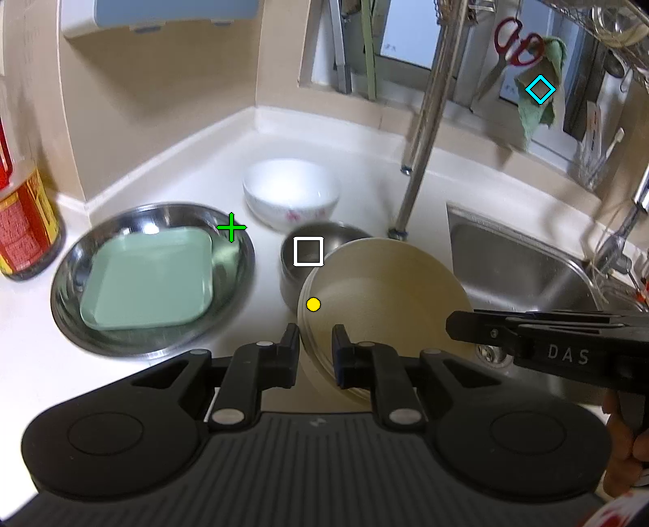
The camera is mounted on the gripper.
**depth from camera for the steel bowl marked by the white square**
33.6 cm

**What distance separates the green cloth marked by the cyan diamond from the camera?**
37.6 cm

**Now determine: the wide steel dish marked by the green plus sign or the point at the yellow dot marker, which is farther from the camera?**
the wide steel dish marked by the green plus sign

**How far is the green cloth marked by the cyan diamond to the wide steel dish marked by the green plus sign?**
56.4 cm

